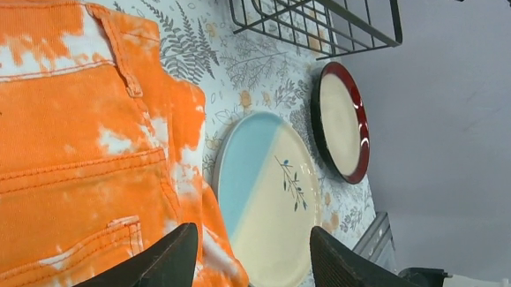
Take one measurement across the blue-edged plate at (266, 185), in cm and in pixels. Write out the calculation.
Real size ≈ 20.6 cm
Edge pixels: (245, 118), (297, 285)
Size in the image = √((297 - 245)² + (285 - 118)²) = 175 px
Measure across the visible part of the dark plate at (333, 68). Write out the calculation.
Real size ≈ 19.8 cm
Edge pixels: (327, 63), (351, 183)
Size in the image = √((351 - 327)² + (183 - 63)²) = 122 px
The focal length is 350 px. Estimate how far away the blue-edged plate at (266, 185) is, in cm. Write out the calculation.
Distance = focal length · real size / size in the image = 350 · 20.6 / 175 = 41.2 cm
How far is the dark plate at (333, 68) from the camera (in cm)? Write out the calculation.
Distance = focal length · real size / size in the image = 350 · 19.8 / 122 = 56.8 cm
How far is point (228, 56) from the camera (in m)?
0.377
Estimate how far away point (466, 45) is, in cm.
57.4
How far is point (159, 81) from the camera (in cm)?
26.1
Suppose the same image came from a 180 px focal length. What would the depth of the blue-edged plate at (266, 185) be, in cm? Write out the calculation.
Distance = focal length · real size / size in the image = 180 · 20.6 / 175 = 21.2 cm
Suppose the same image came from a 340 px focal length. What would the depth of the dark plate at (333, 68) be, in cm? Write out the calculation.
Distance = focal length · real size / size in the image = 340 · 19.8 / 122 = 55.2 cm
